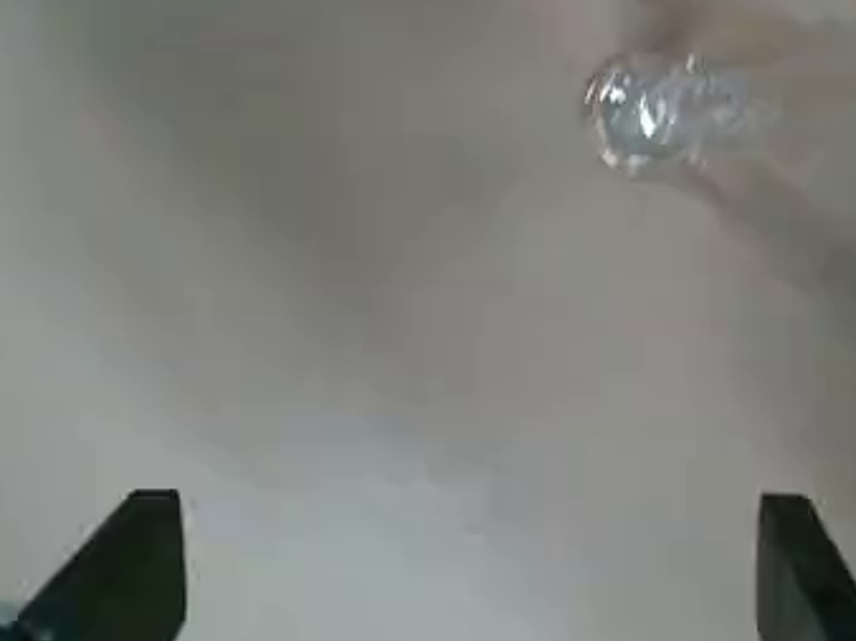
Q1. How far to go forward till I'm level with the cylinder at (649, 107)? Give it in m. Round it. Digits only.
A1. 0.31

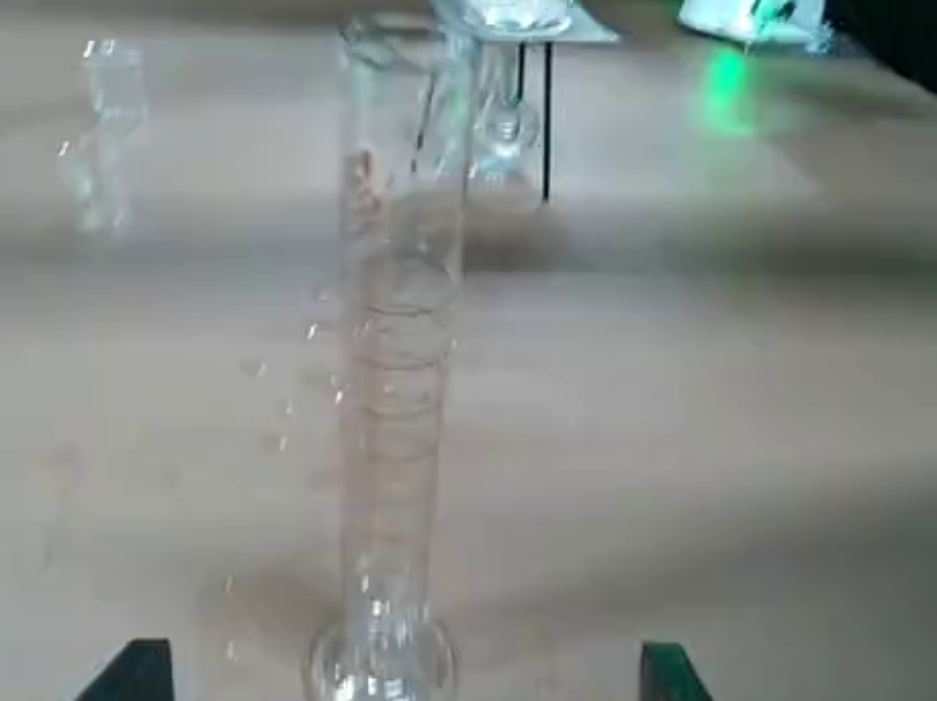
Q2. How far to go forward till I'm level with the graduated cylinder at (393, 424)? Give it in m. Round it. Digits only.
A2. 0.11

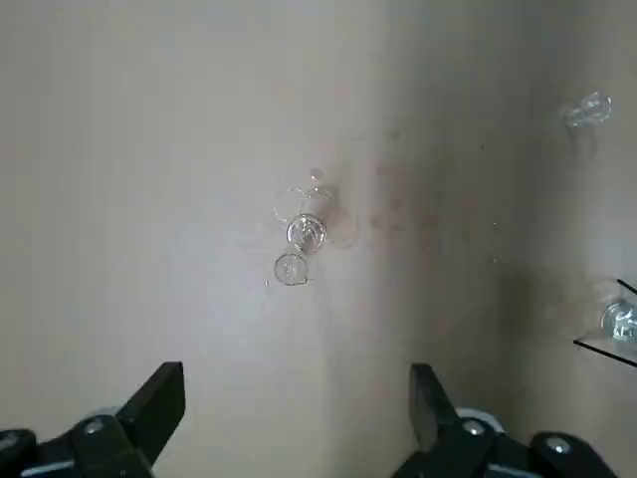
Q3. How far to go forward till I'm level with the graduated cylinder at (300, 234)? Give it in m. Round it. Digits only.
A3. 0.44

